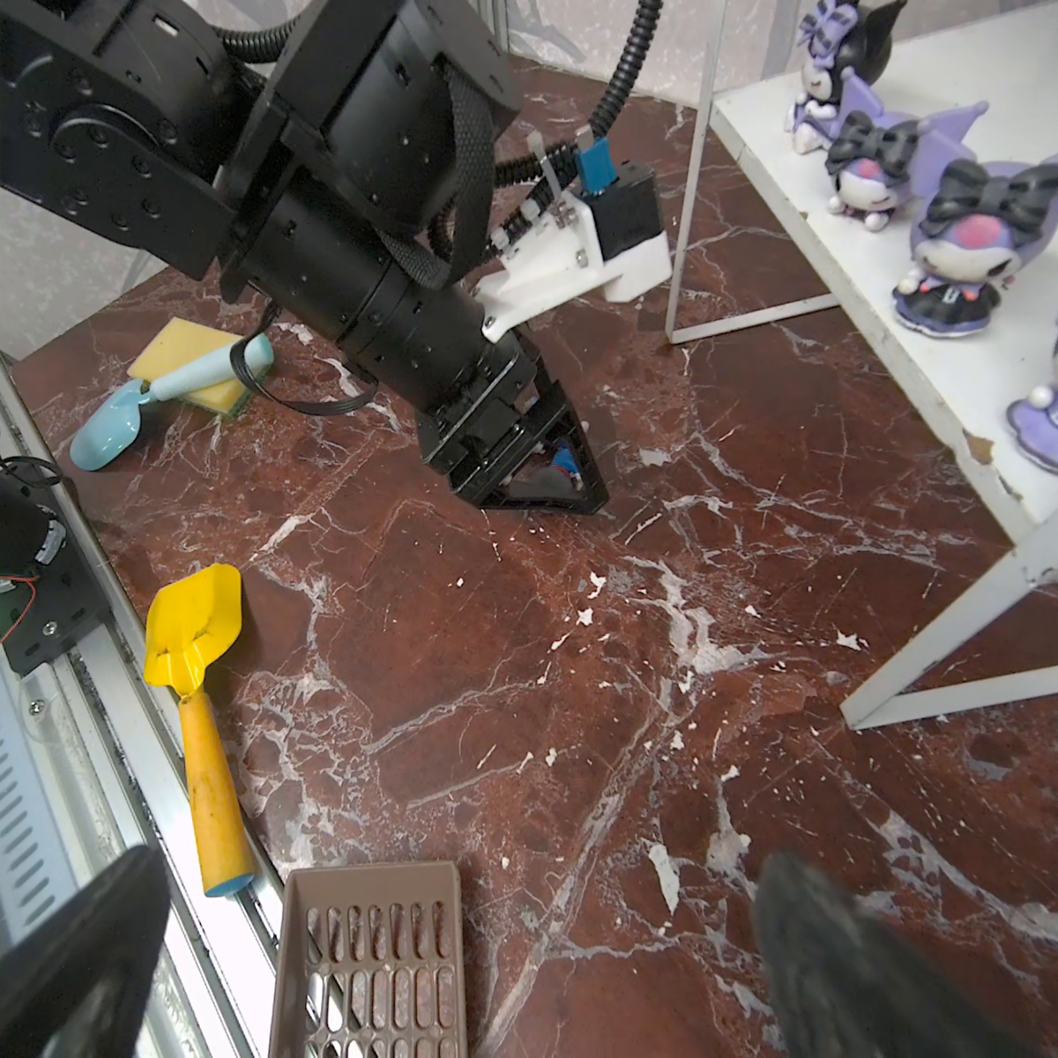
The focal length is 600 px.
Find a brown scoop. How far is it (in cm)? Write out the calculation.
Pixel: (369, 962)
Edge pixels: (283, 959), (463, 959)
Size in the image = 463 - 283 = 180 px
Real size ≈ 8.7 cm
Depth = focal length * real size / size in the image = 600 * 8.7 / 180 = 29.0 cm
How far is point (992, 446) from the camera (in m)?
0.195
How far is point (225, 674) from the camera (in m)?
0.390
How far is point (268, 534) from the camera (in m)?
0.443
